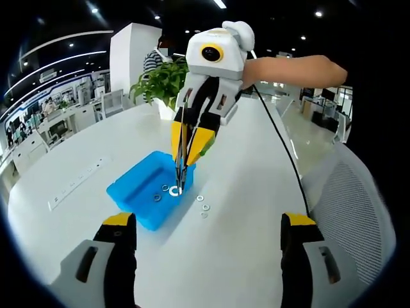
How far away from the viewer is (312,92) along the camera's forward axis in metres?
3.864

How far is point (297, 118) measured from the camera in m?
3.941

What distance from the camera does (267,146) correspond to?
0.484 meters

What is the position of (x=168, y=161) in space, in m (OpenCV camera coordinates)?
(-0.093, 0.017, 0.319)

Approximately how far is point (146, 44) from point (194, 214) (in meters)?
3.689

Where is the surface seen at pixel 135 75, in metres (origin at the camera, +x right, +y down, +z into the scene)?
(-1.633, -1.793, 2.410)

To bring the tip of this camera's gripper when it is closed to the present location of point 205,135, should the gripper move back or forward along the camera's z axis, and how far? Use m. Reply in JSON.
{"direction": "forward", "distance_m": 0.036}

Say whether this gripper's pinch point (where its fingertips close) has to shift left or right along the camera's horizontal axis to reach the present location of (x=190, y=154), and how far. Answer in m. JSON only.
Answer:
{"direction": "left", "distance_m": 0.022}

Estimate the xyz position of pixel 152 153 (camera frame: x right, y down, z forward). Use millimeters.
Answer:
(-135, -1, 316)

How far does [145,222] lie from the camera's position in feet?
0.570

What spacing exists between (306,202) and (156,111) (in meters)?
0.955

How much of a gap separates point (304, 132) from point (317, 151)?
0.995 metres

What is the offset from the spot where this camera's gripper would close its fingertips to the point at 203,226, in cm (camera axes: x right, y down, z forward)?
(-1.0, 7.0, 10.1)

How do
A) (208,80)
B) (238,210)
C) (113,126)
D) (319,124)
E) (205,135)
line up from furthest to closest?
(319,124) > (113,126) > (238,210) > (208,80) > (205,135)

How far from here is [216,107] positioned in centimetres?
15.9

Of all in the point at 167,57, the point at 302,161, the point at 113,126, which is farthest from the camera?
the point at 302,161

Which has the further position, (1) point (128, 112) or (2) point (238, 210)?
(1) point (128, 112)

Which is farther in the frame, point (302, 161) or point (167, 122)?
point (302, 161)

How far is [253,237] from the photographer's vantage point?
0.642ft

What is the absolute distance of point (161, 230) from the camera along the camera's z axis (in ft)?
0.661

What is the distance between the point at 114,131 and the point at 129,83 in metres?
2.645

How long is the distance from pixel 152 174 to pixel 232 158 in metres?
0.233

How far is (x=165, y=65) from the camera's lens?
56.1cm

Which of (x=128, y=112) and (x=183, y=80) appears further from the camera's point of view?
(x=128, y=112)

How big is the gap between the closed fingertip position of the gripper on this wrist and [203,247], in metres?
0.114

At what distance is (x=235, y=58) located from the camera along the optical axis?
125 mm

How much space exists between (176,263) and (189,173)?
176 millimetres
